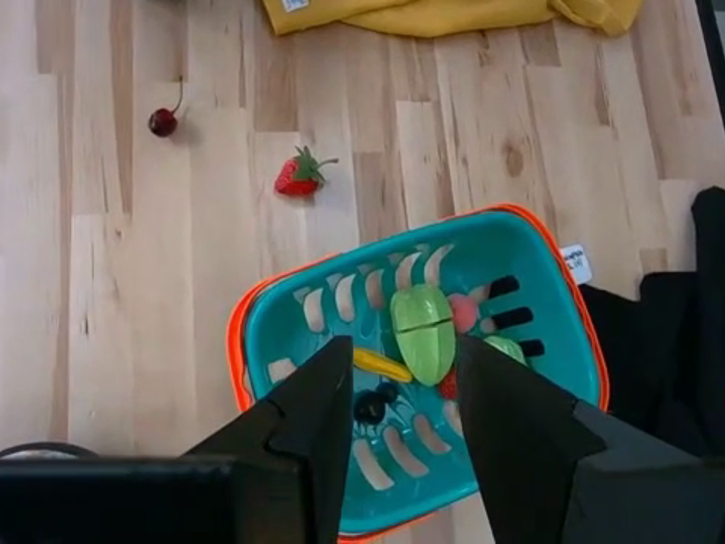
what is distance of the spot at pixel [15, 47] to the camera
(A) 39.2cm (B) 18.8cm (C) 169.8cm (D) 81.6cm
A

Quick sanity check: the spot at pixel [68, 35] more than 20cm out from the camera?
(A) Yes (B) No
A

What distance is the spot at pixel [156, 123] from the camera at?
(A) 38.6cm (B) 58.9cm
A

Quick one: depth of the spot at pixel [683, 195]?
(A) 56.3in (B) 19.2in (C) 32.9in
B

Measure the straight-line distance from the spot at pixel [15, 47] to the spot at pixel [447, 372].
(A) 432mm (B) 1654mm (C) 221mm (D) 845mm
A

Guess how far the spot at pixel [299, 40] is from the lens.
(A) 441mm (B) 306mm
A

